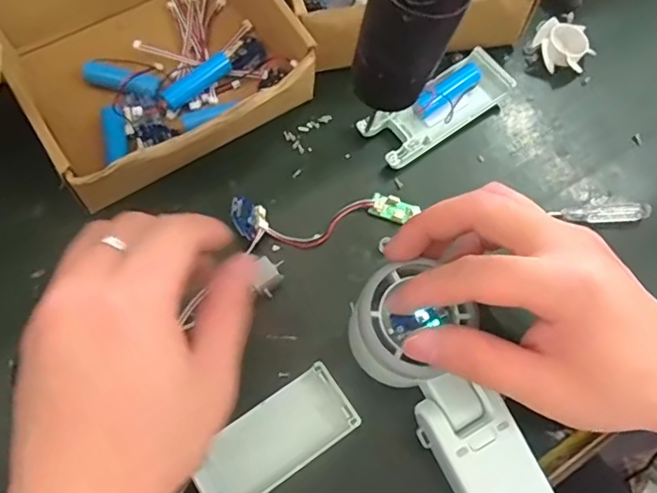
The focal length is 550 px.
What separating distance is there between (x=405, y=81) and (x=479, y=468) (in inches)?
7.09

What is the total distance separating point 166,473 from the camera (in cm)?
20.5

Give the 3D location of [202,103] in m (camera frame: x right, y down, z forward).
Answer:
(-0.083, -0.094, 0.363)

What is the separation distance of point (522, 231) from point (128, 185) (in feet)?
0.67

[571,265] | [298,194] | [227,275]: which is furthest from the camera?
[298,194]

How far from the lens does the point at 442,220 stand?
257mm

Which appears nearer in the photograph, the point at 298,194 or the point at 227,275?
the point at 227,275

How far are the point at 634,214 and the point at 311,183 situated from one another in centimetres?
20.2

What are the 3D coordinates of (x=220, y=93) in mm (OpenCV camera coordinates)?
(-72, -102, 367)

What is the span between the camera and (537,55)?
0.39 metres

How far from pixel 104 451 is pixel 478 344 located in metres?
0.15

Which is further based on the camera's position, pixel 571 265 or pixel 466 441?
pixel 466 441

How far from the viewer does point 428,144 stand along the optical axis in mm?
354

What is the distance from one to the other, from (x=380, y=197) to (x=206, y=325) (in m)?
0.16

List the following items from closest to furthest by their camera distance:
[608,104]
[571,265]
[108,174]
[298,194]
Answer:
[571,265], [108,174], [298,194], [608,104]

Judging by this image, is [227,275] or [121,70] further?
[121,70]

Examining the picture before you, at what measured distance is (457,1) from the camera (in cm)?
18.5

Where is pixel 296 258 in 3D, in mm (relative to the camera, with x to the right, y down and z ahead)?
(-19, 7, 331)

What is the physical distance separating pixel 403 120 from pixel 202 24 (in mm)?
158

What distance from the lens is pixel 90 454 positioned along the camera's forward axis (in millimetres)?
187

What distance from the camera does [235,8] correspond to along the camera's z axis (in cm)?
39.3

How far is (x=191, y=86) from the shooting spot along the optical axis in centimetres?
35.3

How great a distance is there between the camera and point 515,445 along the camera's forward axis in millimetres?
266
